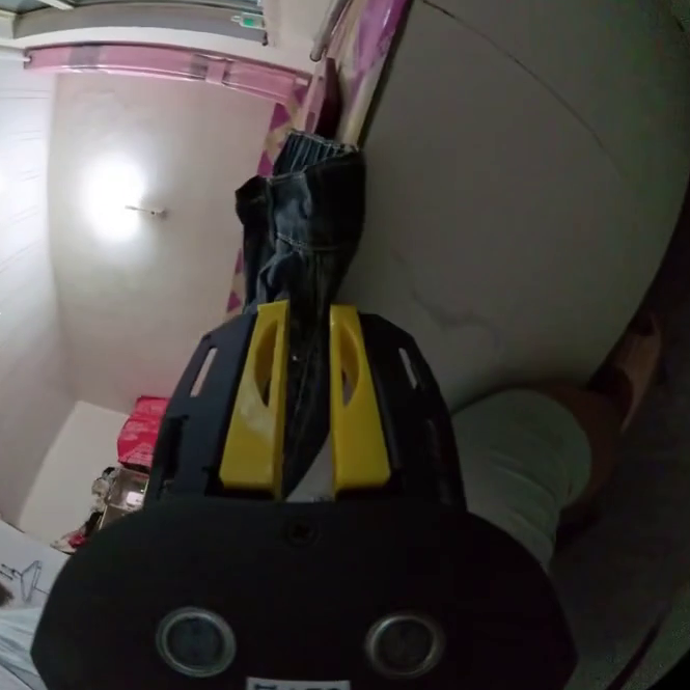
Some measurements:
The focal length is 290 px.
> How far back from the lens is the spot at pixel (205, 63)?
I'd say 1.27 metres.
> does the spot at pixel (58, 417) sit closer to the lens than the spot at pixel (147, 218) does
no
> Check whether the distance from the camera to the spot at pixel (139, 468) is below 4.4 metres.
yes
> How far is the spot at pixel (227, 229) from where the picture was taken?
It's roughly 2.49 metres from the lens.
